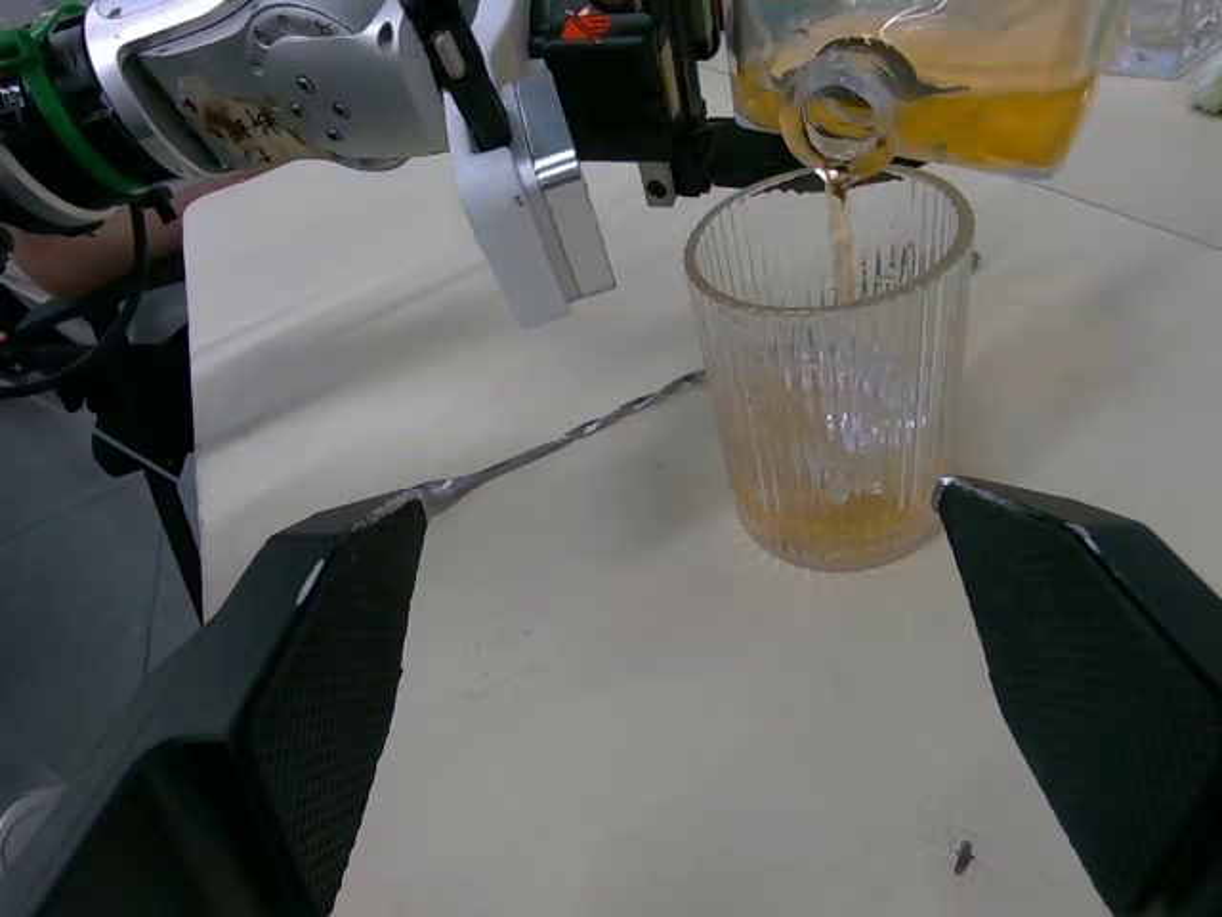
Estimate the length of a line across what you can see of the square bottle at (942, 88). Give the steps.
True size ≈ 8.5 cm
Opposite edges: (734, 88), (1095, 88)
Size in the image = 1095 - 734 = 361 px
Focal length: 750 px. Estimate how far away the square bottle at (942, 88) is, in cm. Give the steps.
Distance = focal length × true size / size in the image = 750 × 8.5 / 361 = 17.7 cm
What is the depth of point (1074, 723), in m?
0.074
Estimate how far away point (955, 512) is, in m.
0.100
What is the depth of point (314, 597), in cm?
6.8
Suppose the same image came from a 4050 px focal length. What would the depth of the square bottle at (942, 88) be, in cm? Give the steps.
Distance = focal length × true size / size in the image = 4050 × 8.5 / 361 = 95.4 cm
